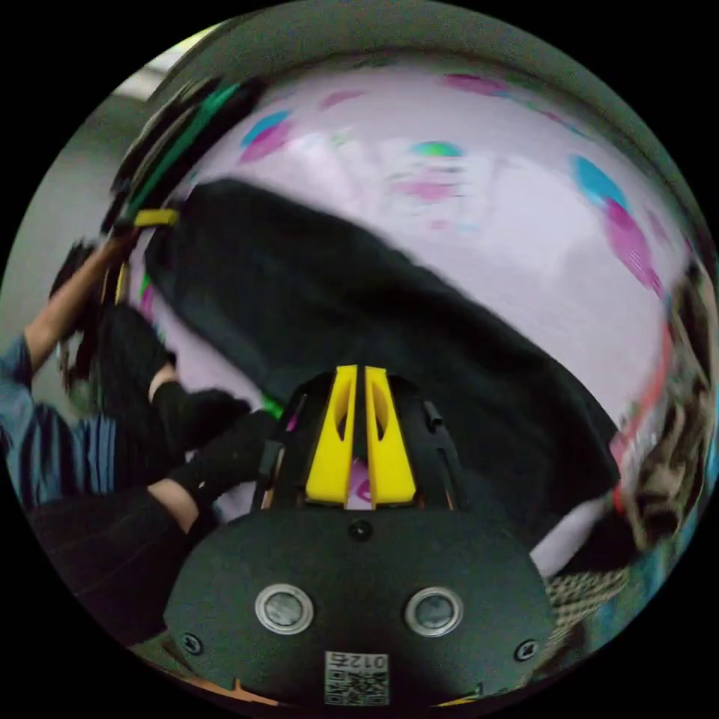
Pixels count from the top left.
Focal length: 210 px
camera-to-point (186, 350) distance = 272 mm.
